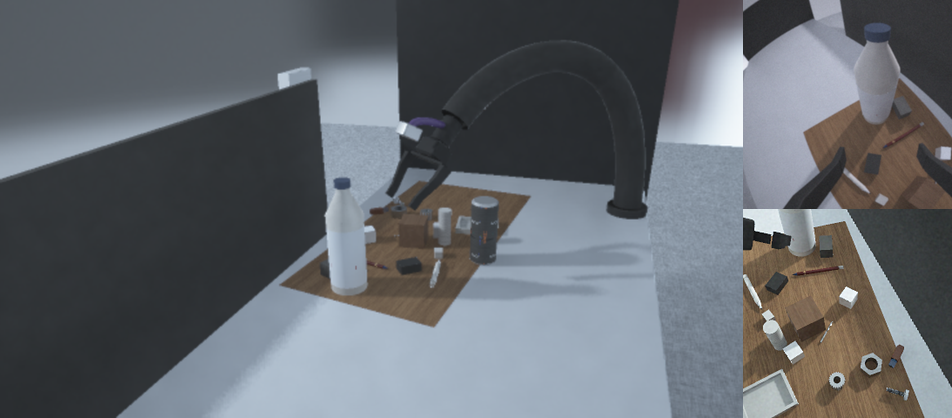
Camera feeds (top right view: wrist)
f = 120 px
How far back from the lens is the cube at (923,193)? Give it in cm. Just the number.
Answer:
13.2
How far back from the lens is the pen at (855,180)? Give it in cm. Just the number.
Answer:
21.3
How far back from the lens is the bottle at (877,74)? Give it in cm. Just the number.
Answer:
13.9
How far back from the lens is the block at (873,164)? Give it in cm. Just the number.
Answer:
21.6
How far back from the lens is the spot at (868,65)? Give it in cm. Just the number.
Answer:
13.7
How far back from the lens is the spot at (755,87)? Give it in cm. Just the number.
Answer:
48.6
